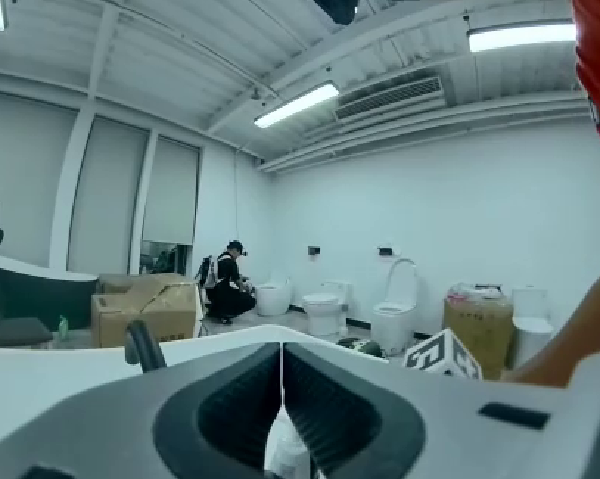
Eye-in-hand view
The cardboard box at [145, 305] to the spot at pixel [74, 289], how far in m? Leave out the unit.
0.96
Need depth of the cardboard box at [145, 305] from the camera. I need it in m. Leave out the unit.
1.41
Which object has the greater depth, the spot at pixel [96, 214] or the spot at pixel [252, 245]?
spot at pixel [252, 245]
